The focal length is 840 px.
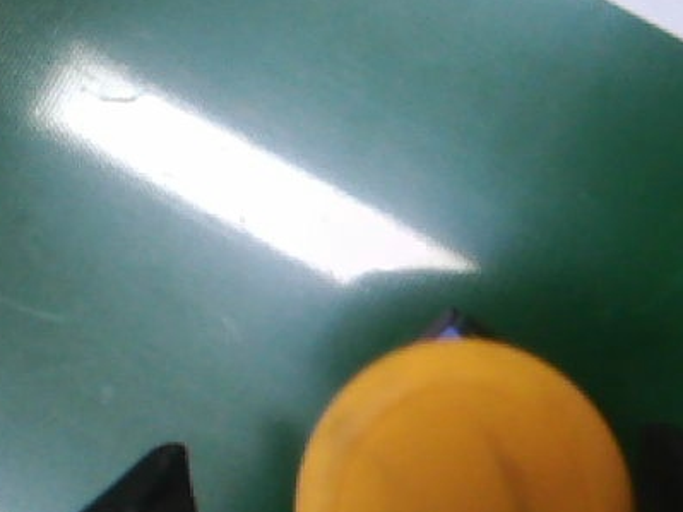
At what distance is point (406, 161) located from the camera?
17.0 centimetres

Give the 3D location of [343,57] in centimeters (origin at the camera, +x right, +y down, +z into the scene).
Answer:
(0.0, -4.0, 17.3)

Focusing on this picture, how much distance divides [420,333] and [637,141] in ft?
0.189

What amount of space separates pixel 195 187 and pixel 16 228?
3.7 centimetres

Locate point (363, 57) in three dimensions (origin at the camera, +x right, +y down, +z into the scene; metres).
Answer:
(0.005, -0.040, 0.172)

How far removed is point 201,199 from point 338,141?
3.0 cm

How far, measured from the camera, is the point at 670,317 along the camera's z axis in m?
0.161

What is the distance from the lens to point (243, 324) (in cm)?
17.1

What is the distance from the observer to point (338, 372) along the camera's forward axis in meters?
0.168

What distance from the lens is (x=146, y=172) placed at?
17.6cm

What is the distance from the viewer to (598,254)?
6.44 inches

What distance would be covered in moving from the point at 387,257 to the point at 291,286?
20 millimetres

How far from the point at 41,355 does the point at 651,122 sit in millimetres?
130

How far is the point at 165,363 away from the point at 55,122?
54 mm

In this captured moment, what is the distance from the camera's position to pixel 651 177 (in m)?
0.163

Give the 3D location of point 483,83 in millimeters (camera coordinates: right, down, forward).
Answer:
(29, -35, 169)

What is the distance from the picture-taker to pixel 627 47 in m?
0.166

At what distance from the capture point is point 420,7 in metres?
0.171
